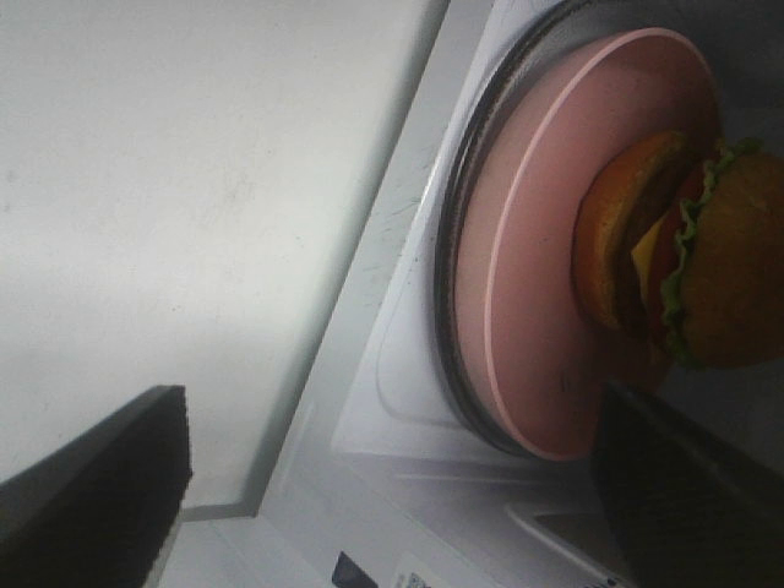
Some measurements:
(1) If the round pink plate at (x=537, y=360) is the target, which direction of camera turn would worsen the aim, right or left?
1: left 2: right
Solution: 1
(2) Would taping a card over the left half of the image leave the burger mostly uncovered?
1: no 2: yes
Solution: 2
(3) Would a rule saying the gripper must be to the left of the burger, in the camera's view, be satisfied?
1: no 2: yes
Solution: 2
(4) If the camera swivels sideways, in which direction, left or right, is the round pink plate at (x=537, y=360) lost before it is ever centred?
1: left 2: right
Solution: 1
